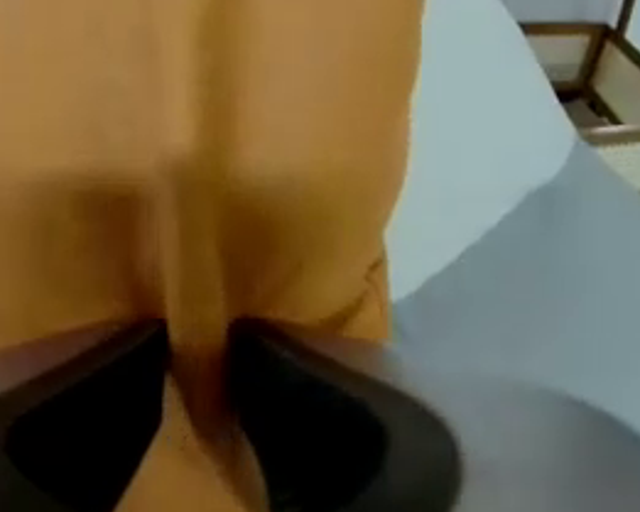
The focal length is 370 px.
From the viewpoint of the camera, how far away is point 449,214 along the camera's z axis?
0.216 meters

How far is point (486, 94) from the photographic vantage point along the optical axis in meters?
0.195

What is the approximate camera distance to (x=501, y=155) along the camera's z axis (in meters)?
0.204

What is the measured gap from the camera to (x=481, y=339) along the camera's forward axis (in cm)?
20.6

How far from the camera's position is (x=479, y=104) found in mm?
197

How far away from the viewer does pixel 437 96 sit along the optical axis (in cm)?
19.8

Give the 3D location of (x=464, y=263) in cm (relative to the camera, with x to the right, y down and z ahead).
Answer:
(8.2, 0.6, 22.1)

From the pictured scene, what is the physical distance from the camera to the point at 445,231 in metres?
0.219

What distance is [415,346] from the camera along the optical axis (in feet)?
0.732

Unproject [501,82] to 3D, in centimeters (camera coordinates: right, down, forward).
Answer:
(10.5, -8.8, 19.3)

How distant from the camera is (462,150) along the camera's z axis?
0.673ft

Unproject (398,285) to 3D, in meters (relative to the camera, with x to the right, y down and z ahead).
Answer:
(0.045, 0.017, 0.230)

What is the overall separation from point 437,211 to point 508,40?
0.104 metres
